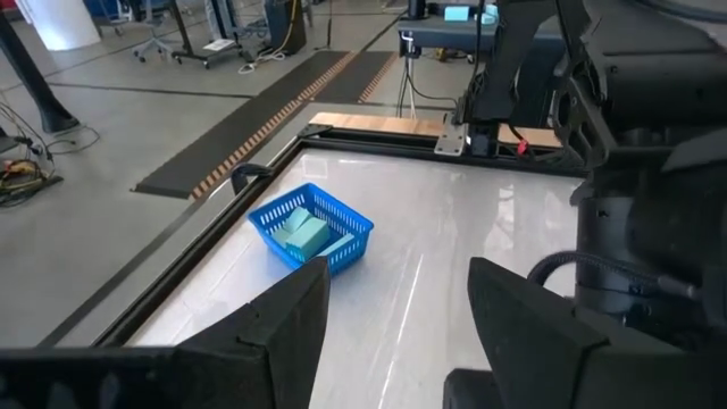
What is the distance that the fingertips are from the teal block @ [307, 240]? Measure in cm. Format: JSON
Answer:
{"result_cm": 41}
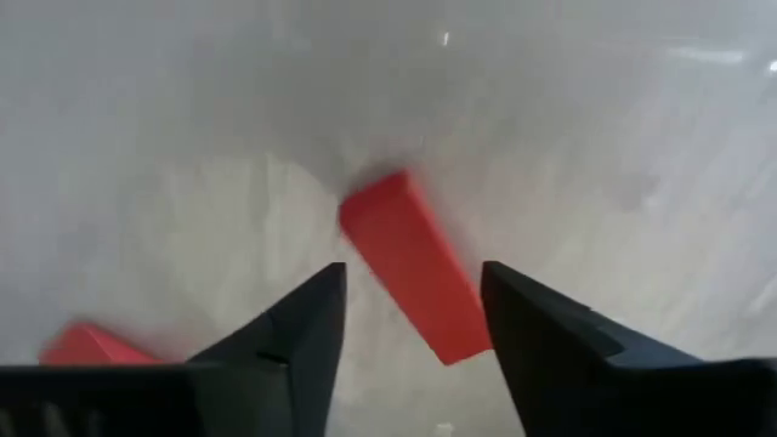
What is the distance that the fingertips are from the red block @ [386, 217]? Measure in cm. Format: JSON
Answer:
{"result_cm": 3}
